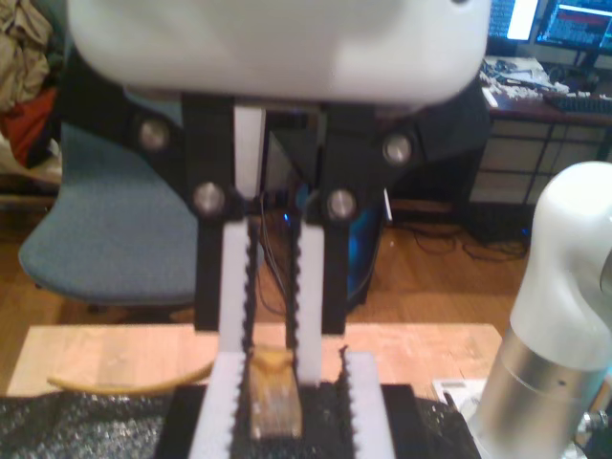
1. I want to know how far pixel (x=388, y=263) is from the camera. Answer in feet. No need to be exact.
7 ft
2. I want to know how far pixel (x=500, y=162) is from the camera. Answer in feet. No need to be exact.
8 ft
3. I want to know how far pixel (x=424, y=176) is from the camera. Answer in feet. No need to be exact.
8 ft
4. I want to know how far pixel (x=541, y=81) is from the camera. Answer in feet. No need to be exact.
6 ft
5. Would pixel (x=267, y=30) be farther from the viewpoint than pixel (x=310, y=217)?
no
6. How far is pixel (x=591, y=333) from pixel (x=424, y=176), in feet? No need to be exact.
7 ft
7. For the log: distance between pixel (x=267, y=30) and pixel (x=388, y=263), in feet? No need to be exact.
7 ft
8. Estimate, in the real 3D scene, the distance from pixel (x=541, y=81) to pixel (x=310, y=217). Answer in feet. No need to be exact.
7 ft
